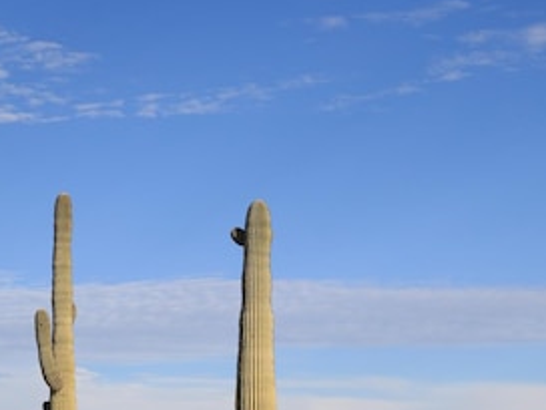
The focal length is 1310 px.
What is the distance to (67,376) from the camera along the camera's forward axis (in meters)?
22.1

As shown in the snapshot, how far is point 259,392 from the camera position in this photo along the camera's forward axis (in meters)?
19.1

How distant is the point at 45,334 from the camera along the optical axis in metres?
22.2

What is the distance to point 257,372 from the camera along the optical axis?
757 inches

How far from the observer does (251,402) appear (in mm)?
19077
